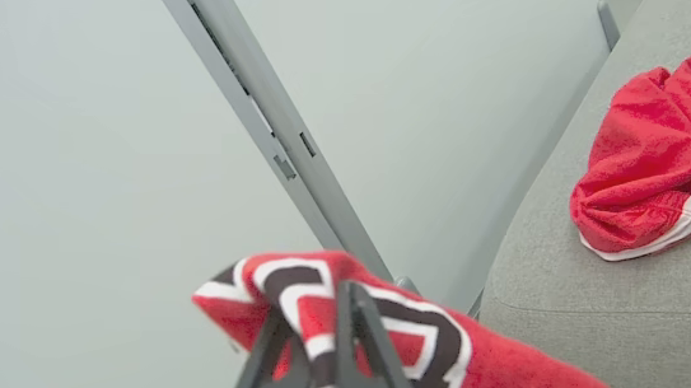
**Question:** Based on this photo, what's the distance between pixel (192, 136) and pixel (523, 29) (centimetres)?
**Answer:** 76 cm or so.

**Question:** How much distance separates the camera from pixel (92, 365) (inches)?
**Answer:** 22 in.

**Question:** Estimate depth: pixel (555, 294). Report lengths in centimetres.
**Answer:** 57 cm, roughly.

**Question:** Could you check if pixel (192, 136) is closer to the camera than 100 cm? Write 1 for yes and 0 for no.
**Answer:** 1

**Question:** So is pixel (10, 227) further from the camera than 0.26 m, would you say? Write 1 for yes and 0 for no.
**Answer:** 1

